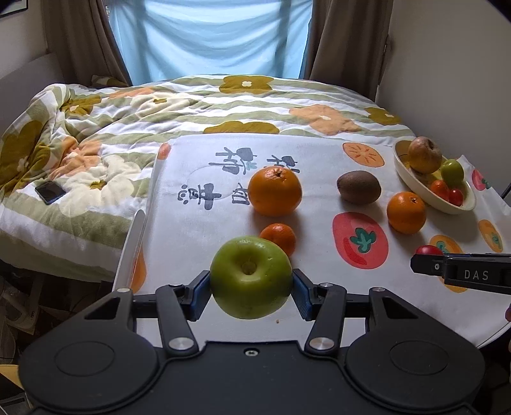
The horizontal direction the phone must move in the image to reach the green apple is right.
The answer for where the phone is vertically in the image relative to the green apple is up.
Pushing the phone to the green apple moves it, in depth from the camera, closer
